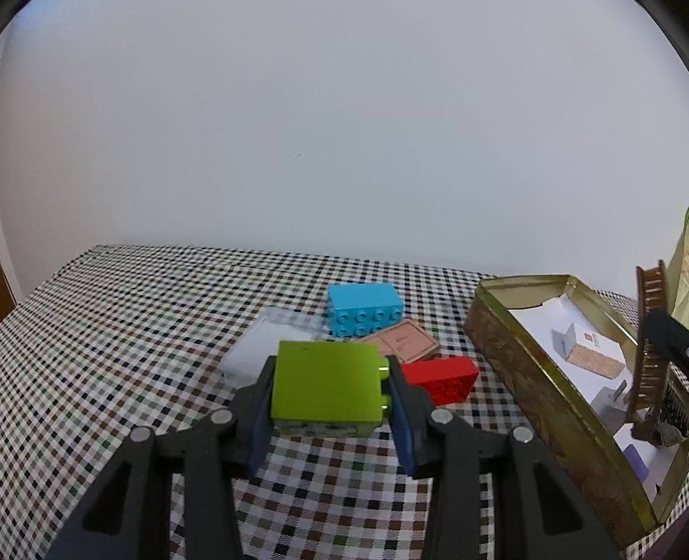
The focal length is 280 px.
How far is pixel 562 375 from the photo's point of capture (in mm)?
140

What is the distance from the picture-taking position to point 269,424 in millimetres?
86

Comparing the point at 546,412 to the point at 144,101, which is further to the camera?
the point at 144,101

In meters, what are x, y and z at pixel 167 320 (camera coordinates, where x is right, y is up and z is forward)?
(-0.175, -0.039, 0.238)

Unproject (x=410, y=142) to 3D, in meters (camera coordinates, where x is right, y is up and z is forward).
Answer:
(0.081, 0.165, 0.305)

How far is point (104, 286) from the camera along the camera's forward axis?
0.276 metres

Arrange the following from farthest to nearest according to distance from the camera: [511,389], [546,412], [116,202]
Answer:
[116,202] → [511,389] → [546,412]

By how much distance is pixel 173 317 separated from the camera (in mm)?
243

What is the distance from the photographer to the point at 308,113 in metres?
0.297

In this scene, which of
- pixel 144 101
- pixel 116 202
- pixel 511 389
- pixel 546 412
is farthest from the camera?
pixel 116 202

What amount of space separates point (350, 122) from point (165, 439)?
34.0 centimetres

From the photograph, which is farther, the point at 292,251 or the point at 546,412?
the point at 292,251

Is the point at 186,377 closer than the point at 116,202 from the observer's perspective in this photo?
Yes

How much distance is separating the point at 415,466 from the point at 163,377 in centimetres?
20.0

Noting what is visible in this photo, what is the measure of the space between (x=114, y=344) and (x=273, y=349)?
0.161 meters

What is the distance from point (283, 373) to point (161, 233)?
0.417m

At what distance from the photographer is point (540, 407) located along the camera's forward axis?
155 mm

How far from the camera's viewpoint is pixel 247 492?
0.117m

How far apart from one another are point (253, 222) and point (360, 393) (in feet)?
1.083

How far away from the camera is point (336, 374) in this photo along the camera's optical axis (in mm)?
96

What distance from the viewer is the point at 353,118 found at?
0.297 m

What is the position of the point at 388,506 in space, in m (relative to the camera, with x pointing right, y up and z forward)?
(0.026, -0.124, 0.117)

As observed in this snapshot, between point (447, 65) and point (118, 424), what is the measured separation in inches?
18.63
